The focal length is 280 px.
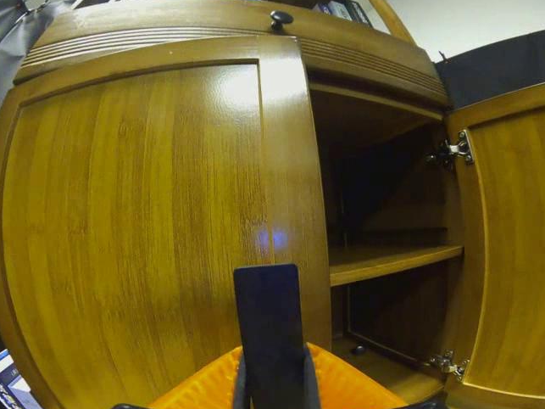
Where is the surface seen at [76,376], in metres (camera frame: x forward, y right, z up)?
(0.123, -0.150, -0.142)

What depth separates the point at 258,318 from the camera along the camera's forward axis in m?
0.115

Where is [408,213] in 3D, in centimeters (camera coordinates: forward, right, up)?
(39.8, 21.9, -1.3)

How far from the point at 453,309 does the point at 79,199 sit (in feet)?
1.499

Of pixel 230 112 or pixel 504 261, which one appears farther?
pixel 504 261

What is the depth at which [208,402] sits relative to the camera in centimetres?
7.4

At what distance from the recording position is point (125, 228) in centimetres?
15.0

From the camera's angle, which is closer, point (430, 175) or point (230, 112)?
point (230, 112)

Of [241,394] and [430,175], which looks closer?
[241,394]

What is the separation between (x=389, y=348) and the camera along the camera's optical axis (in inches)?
17.52

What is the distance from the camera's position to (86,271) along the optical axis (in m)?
0.142

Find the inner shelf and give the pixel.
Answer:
(393, 260)

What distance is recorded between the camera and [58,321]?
130 millimetres

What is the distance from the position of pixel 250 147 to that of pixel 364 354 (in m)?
0.564

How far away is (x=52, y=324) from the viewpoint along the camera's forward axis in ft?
0.420

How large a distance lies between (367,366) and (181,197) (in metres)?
0.516

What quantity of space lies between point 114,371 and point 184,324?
0.077 metres

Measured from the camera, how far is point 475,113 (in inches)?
10.04
